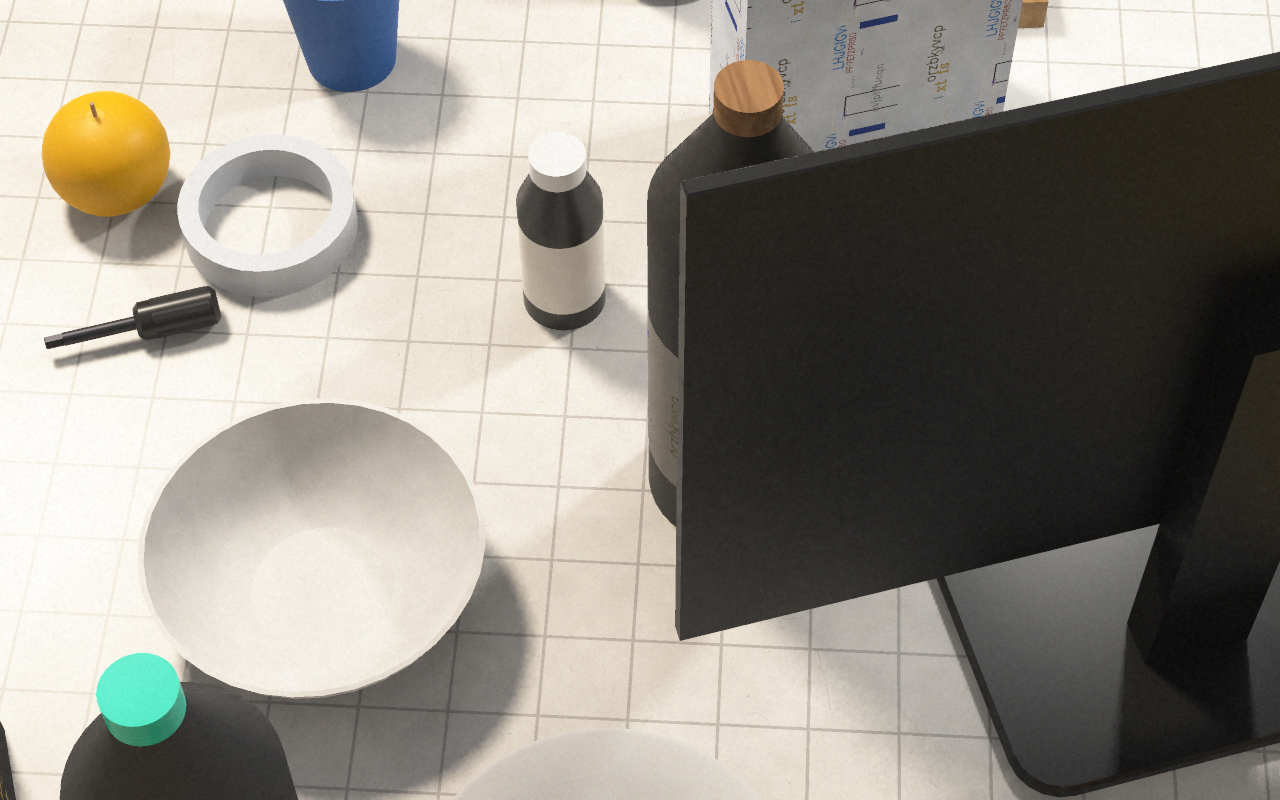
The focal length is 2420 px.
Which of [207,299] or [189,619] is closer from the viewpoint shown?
[189,619]

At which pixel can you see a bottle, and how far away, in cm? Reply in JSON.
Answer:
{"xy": [561, 235], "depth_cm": 127.9}

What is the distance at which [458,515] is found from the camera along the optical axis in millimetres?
1242

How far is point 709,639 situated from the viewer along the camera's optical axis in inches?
48.80

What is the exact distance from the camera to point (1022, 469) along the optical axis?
1.076 m

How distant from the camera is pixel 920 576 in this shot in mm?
1133

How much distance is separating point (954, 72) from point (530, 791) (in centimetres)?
48.0

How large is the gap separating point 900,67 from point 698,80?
0.149m

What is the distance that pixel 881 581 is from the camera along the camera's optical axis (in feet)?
3.696

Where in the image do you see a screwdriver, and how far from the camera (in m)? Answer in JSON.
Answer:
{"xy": [153, 318], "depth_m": 1.329}

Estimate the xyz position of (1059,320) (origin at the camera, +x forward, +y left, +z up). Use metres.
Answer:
(0.983, -0.170, 0.032)

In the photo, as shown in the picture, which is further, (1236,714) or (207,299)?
(207,299)

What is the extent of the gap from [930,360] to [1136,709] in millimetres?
309

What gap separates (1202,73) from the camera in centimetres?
88.2

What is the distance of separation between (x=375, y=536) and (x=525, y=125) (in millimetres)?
294

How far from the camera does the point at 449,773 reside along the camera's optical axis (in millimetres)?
1198

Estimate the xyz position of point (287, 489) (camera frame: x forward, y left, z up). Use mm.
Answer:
(1275, 185, -47)

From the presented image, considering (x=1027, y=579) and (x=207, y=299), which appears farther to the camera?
(x=207, y=299)

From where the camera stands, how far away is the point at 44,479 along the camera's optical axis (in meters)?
1.296
